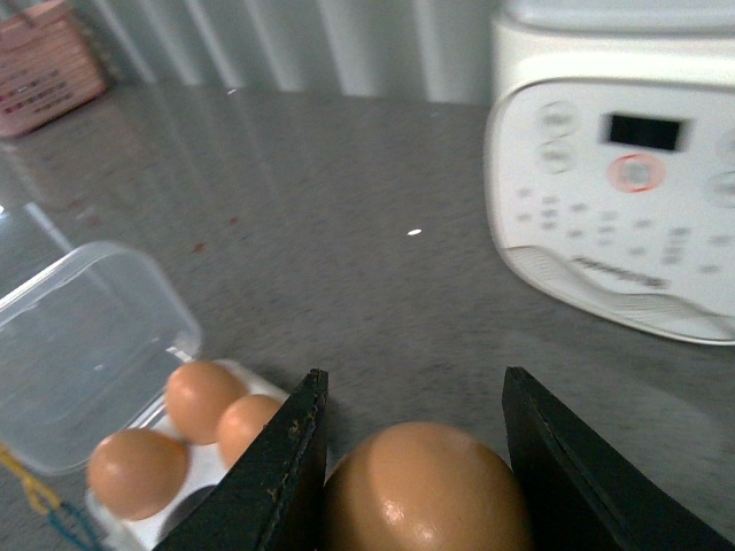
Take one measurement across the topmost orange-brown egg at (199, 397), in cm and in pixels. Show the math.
Real size ≈ 3.9 cm
Opposite edges: (178, 429), (220, 366)
Size in the image = √((220 − 178)² + (429 − 366)²) = 76 px
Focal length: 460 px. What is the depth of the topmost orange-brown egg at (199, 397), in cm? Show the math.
Depth = focal length × real size / size in the image = 460 × 3.9 / 76 = 23.6 cm
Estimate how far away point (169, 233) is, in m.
0.494
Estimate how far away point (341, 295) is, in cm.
35.7
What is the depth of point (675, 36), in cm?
16.5
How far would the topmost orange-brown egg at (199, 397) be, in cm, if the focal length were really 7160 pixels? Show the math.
Depth = focal length × real size / size in the image = 7160 × 3.9 / 76 = 367.4 cm
